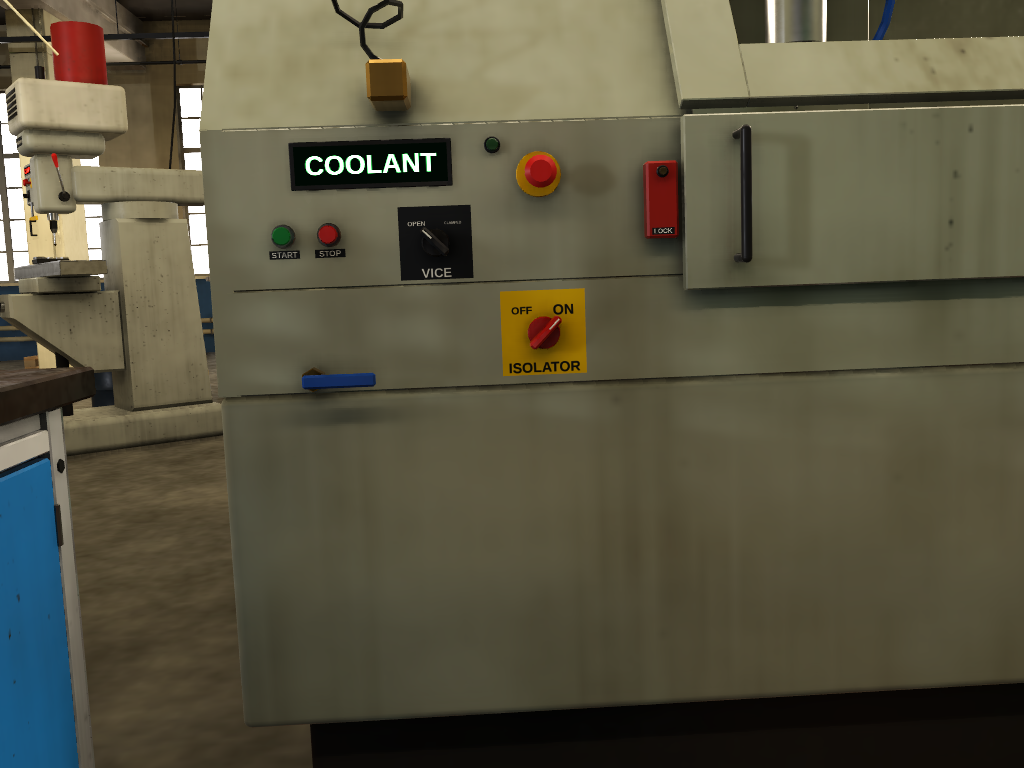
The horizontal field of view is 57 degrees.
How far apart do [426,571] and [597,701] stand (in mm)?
308

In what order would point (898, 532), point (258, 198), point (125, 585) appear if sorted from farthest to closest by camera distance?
point (125, 585) > point (898, 532) > point (258, 198)

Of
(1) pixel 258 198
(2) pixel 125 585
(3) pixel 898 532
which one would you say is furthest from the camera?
(2) pixel 125 585

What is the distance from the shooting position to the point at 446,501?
130.5cm

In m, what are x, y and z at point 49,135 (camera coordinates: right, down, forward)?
(-2.619, -1.407, 5.377)

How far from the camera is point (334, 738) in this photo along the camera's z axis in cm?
139.7

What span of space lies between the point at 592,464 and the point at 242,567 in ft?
1.642

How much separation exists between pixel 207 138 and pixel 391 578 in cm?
63.6

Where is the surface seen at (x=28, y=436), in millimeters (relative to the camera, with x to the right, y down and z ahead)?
(-545, 59, 1070)

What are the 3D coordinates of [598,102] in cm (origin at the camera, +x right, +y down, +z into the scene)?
(11.6, -37.6, 126.9)

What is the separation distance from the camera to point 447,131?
1.250 meters

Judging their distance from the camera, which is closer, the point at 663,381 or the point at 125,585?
the point at 663,381

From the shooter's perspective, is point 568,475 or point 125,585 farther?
point 125,585

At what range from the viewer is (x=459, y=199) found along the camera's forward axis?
1.260 m

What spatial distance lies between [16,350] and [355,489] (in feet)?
45.905

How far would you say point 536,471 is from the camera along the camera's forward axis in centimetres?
130.6

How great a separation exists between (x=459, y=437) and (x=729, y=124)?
1.795 feet

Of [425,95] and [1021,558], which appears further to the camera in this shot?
[1021,558]

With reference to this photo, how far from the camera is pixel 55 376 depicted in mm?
1136

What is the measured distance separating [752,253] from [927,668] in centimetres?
66.2

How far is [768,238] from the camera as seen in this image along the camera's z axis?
1.260m

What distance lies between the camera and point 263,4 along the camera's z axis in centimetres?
133.2

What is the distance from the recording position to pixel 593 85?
50.45 inches
